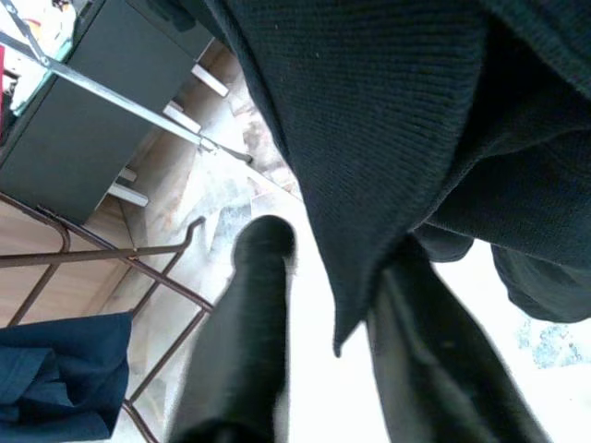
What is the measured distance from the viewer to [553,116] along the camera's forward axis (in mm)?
64

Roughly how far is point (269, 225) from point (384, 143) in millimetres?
32

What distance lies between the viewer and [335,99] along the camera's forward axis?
6.8cm

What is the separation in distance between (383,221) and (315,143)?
0.86 inches

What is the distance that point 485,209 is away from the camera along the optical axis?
100mm

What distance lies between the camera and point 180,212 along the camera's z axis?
130.2cm

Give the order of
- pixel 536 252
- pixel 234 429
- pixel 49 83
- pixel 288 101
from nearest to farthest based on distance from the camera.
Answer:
pixel 234 429 < pixel 288 101 < pixel 536 252 < pixel 49 83

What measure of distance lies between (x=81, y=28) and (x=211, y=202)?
59.1 centimetres

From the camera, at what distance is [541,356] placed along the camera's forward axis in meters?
0.635

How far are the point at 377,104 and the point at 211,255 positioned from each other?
1098 mm

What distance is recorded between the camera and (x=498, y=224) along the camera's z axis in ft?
0.330

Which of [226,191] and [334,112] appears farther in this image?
[226,191]

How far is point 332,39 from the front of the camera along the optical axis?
61mm

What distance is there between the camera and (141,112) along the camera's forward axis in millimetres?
754

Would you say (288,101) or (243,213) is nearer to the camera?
(288,101)

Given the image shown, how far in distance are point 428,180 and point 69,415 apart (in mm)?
609

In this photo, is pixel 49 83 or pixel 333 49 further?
pixel 49 83

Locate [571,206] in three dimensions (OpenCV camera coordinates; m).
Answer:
(0.066, -0.003, 0.088)

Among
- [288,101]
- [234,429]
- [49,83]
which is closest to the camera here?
[234,429]

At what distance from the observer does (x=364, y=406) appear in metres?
0.761

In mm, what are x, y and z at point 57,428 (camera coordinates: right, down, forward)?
(-309, 271, 483)

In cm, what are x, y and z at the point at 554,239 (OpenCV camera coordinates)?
(6.6, 0.5, 9.5)

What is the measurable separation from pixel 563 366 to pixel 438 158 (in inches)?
29.04
